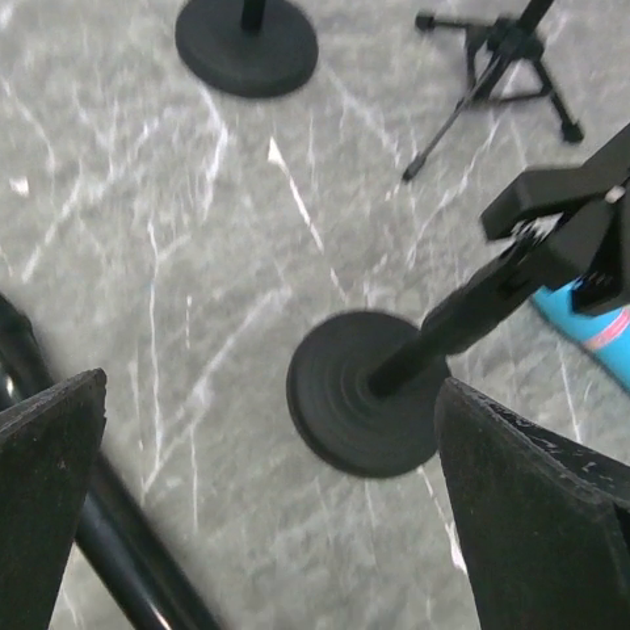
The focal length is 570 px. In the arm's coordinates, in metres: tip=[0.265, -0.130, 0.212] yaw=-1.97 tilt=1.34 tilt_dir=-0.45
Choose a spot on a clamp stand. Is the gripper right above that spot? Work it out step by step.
Clamp stand: at (369, 368)
Spot straight below the gripper: (210, 493)
Gap right in the picture ≈ 0.091 m
Gap up in the picture ≈ 0.077 m
Picture right, in the arm's axes = (cos(yaw), sin(yaw)) = (cos(-1.97), sin(-1.97)) = (-0.389, -0.921)
Picture up, in the arm's axes = (-sin(yaw), cos(yaw)) = (0.921, -0.389)
Move = gap right × picture right + gap up × picture up = 0.091 × (-0.389, -0.921) + 0.077 × (0.921, -0.389) = (0.036, -0.114) m
Goal = tip + move = (0.265, -0.130) + (0.036, -0.114) = (0.301, -0.244) m
Length of the move = √(0.036² + (-0.114)²) = 0.120 m
Lined up (within 0.02 m)? 0.120 ≥ 0.02, so no
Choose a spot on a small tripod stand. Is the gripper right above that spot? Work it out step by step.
Small tripod stand: at (508, 36)
Spot straight below the gripper: (210, 493)
Gap right in the picture ≈ 0.180 m
Gap up in the picture ≈ 0.306 m
Picture right, in the arm's axes = (cos(yaw), sin(yaw)) = (cos(-1.97), sin(-1.97)) = (-0.389, -0.921)
Picture up, in the arm's axes = (-sin(yaw), cos(yaw)) = (0.921, -0.389)
Move = gap right × picture right + gap up × picture up = 0.180 × (-0.389, -0.921) + 0.306 × (0.921, -0.389) = (0.212, -0.285) m
Goal = tip + move = (0.265, -0.130) + (0.212, -0.285) = (0.477, -0.415) m
Length of the move = √(0.212² + (-0.285)²) = 0.355 m
Lined up (within 0.02 m)? 0.355 ≥ 0.02, so no
